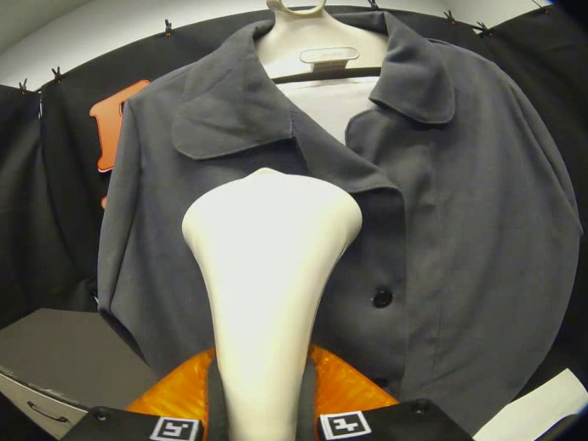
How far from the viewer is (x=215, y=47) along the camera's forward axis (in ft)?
2.45

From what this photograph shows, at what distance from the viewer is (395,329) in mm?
161

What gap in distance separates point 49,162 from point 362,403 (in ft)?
4.10

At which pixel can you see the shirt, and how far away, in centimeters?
(457, 222), 17.7 centimeters

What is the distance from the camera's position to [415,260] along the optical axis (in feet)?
0.58

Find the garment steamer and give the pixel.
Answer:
[265,273]

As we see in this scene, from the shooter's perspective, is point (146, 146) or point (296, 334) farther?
point (146, 146)

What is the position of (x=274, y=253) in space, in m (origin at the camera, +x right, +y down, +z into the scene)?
(-0.007, 0.015, 0.106)

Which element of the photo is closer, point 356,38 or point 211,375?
point 211,375

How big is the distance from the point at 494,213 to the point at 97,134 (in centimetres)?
112.6

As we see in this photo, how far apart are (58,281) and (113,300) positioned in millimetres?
1028

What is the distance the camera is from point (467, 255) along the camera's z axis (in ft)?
0.57

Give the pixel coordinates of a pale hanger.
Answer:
(304, 21)

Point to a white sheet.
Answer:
(529, 419)

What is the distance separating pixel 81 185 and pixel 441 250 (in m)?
1.15

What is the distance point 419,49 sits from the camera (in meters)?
0.17

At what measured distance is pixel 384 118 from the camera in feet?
0.59

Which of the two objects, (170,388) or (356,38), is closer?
(170,388)

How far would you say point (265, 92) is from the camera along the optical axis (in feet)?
0.58

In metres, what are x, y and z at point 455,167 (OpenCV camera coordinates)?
(0.125, -0.046, 0.180)

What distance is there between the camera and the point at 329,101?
0.619 ft
